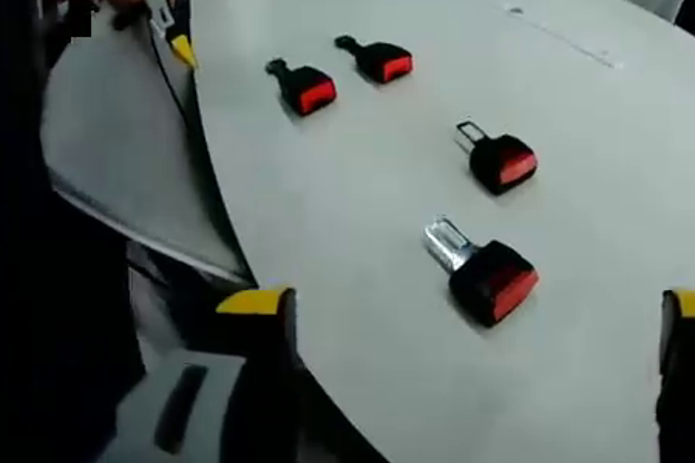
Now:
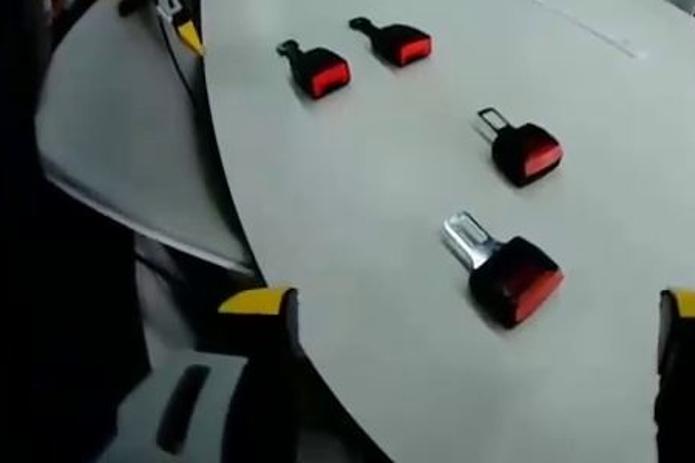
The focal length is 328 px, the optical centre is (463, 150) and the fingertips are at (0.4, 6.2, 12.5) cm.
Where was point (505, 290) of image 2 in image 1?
[484, 291]
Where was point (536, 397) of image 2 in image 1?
[519, 395]
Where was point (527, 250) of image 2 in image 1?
[504, 253]
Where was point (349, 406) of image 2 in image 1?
[341, 407]
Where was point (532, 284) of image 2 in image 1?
[508, 285]
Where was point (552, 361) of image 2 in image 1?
[535, 361]
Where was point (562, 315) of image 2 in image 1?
[542, 315]
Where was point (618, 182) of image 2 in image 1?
[595, 188]
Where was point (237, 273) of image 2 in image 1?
[230, 282]
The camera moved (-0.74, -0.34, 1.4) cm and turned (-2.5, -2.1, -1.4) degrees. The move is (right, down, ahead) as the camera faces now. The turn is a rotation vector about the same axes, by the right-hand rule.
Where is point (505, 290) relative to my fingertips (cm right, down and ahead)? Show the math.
In image 1: (484, 291)
Lens distortion: small
With the camera's turn undone = (484, 291) rotated by (2.5, 2.1, 1.4) degrees = (492, 275)
Parallax in y = 275 − 290 = -15 px
Pixels from centre = 275 − 150 = 125 px
Depth = (focal length × move down − pixels from centre × move ahead) ÷ parallax = (328 × (-0.34) − 125 × 1.4) ÷ (-15) = (-111.52 − 175) ÷ (-15) = -286.52 ÷ (-15) = 19.1 cm
Right of the camera ≈ 2.6 cm
Down from the camera ≈ 8.8 cm
From the fingertips = (right, down, depth) − fingertips = (2.6, 8.8, 19.1) − (0.4, 6.2, 12.5) = (2.2, 2.6, 6.6) cm
Between the fingers? no
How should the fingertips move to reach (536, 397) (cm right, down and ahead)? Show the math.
In image 1: (519, 395)
Lens distortion: too large to triangulate
Estimated depth ≈ 16.2 cm
Right of the camera ≈ 4.7 cm
Down from the camera ≈ 15.8 cm
From the fingertips = (right, down, depth) − fingertips = (4.7, 15.8, 16.2) − (0.4, 6.2, 12.5) = (4.3, 9.6, 3.7) cm
Between the fingers? no
